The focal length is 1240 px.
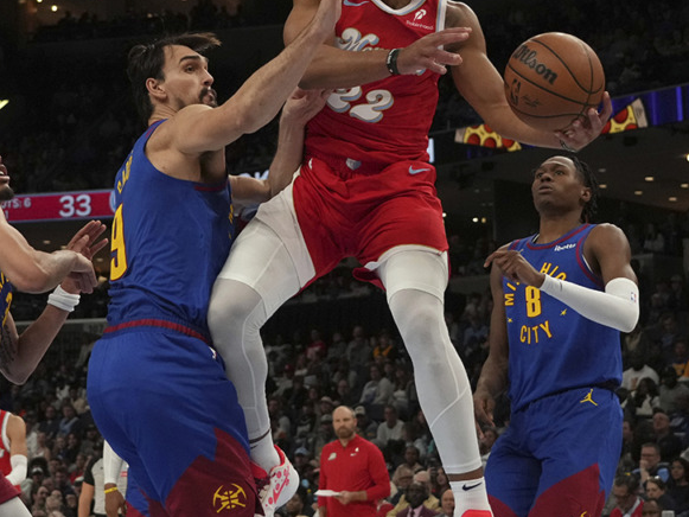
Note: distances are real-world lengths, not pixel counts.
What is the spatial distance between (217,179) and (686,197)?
27.0 m

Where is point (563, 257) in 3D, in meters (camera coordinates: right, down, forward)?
(1.04, 0.00, 5.96)

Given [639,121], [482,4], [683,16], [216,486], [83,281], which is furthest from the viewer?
[482,4]

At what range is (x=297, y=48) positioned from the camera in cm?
433

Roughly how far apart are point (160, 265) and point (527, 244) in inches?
93.9

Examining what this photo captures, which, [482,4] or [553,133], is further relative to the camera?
[482,4]

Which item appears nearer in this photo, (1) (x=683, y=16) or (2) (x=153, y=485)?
(2) (x=153, y=485)

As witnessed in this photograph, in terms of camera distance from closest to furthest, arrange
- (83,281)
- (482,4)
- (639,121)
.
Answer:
(83,281) → (639,121) → (482,4)

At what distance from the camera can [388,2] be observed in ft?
16.6

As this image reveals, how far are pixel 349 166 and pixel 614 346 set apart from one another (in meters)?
1.73

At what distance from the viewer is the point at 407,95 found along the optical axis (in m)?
5.04

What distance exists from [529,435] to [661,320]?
13896mm

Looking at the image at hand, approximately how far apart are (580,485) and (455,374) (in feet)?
3.29

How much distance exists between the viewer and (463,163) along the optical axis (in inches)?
1018

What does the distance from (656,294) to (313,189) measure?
1628 centimetres

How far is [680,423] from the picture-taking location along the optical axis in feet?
49.0

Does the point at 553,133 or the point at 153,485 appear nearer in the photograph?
the point at 153,485

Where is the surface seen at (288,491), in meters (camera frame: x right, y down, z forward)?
(-0.22, 0.91, 4.86)

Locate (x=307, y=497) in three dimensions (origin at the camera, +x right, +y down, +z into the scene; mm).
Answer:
(-458, 2968, 15466)

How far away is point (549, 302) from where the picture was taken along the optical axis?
5.84m

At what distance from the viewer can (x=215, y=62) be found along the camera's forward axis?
34.5 meters

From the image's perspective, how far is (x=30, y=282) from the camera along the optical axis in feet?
15.0

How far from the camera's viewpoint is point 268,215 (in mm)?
4869
